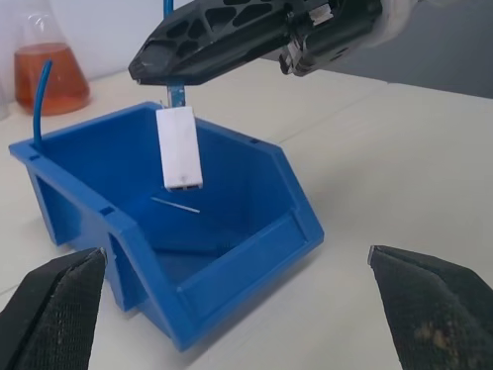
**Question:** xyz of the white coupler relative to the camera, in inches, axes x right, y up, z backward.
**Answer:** [-0.5, 1.3, -6.9]

